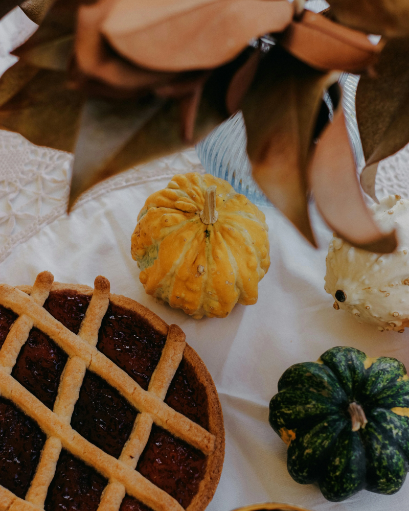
1. How far is the gourd stem at column 209, row 207 from the lattice pastry strip at column 68, row 392 in centimeters? Tell me briefly.
approx 15.8 cm
2. Give the 3D distance separating the surface at column 35, row 353 and the orange warty gourd at column 201, row 246. (Unit: centimeters) Tell me briefly.
They're about 13.8 cm apart.
3. What's the depth to the gourd stem at column 209, row 207 in centimeters? Tell me briefly.
The gourd stem at column 209, row 207 sits about 45.5 cm away.
4. What's the distance from my viewpoint to the lattice pastry strip at column 68, row 392 in centimeters? Tell me briefly.
Roughly 43.6 cm.
5. For this image, determine the depth of the orange warty gourd at column 201, row 246. (Unit: centimeters) Tell me briefly.
Roughly 46.8 cm.
6. I'd like the distance from the camera to the surface at column 401, row 215. (Unit: centimeters) Tell me briefly.
Roughly 47.0 cm.
7. Please determine how far apart the surface at column 401, row 215 and the surface at column 180, row 41 are. (Unit: centimeters) Tell me briefly.
Around 26.6 cm, point to point.
8. the depth at the surface at column 35, row 353 in centimeters? Tell me briefly.
Roughly 45.1 cm from the viewpoint.
